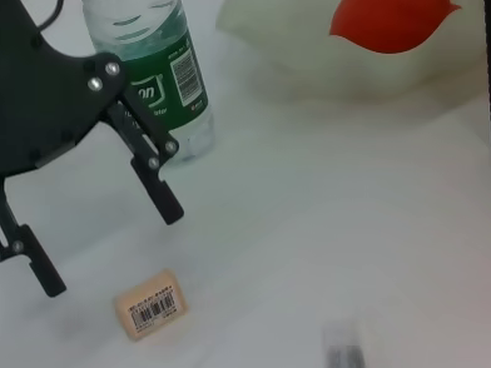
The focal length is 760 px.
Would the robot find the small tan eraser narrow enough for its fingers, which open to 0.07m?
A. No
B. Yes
B. Yes
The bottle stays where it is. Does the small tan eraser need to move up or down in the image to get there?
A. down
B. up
B. up
